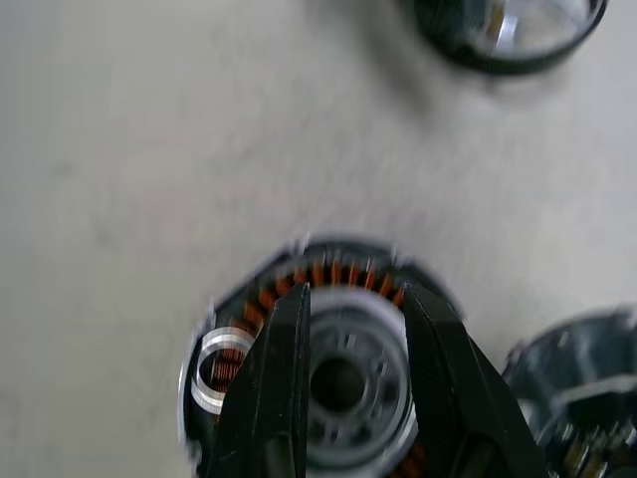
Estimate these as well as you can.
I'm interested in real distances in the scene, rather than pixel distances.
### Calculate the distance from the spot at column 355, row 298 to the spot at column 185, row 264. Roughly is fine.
2 inches

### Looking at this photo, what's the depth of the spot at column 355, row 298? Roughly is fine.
5 inches

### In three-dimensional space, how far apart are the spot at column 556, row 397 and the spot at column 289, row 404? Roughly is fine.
3 inches

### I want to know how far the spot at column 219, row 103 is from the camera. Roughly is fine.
6 inches

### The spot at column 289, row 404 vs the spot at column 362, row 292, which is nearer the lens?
the spot at column 289, row 404

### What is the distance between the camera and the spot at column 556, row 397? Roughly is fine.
4 inches

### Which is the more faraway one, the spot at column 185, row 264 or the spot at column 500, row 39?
the spot at column 500, row 39

